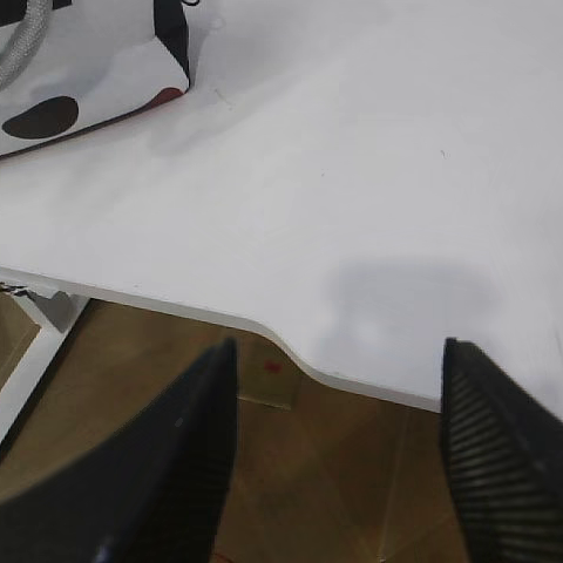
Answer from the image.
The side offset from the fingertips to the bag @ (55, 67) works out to 19cm left.
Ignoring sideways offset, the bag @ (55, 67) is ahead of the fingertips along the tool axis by 34cm.
